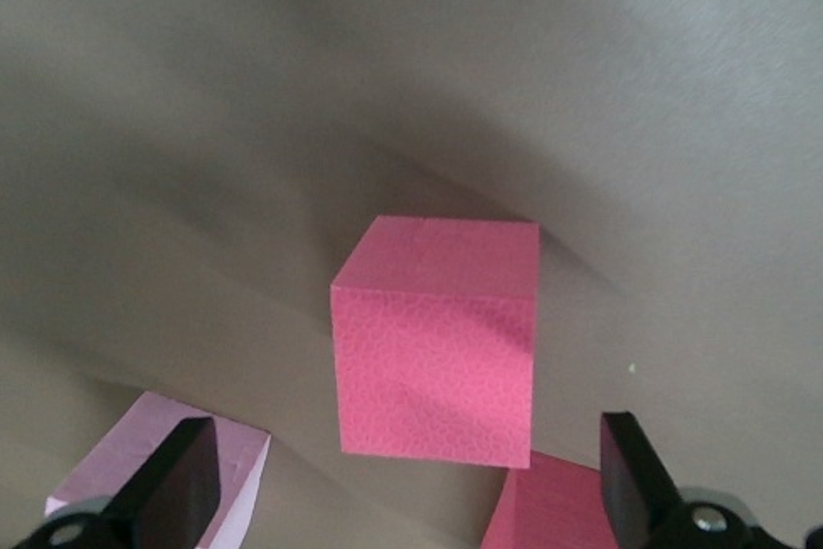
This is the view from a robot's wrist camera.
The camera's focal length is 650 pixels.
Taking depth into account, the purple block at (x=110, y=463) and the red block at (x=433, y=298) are 15.5 centimetres apart.
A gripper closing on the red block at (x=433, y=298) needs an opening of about 5.9 centimetres.
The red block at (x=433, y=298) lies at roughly 18.7 centimetres from the camera.
